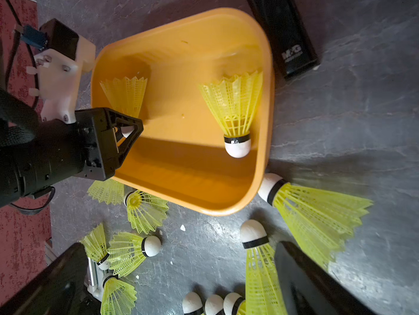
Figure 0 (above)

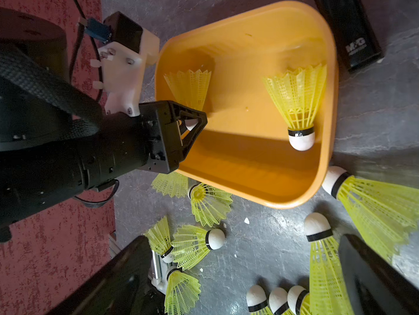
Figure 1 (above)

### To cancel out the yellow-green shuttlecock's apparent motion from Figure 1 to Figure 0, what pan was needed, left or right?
left

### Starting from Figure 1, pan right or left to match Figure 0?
right

